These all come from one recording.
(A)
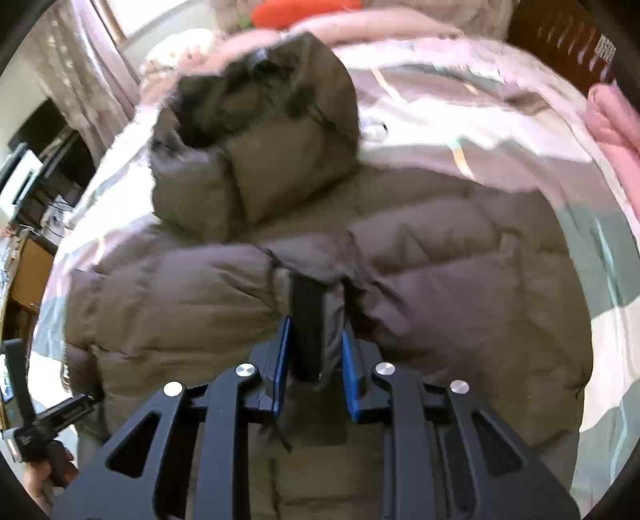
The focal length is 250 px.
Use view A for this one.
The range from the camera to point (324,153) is 9.7 inches.
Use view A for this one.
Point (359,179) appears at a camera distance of 9.7 inches.
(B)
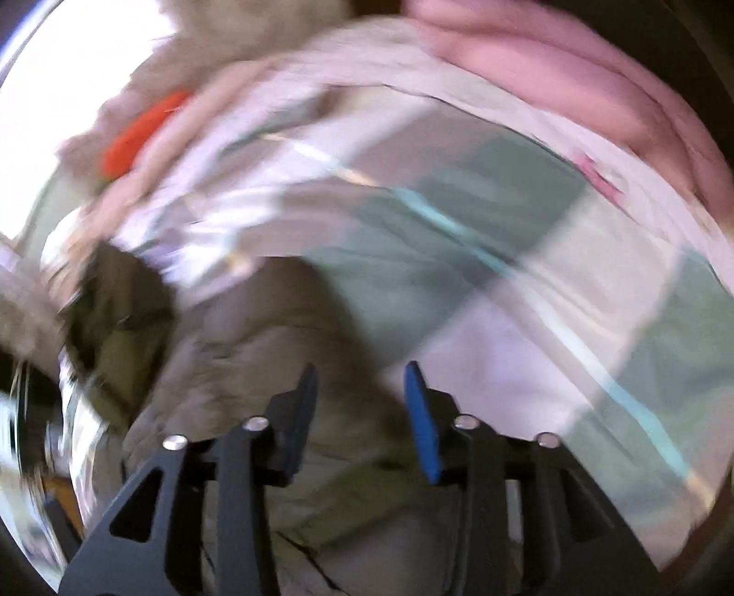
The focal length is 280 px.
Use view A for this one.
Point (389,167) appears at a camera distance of 9.6 inches.
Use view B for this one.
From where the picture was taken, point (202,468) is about 2.3 inches away.
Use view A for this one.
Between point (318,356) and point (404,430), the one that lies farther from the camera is point (318,356).
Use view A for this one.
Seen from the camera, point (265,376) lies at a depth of 2.9 inches.
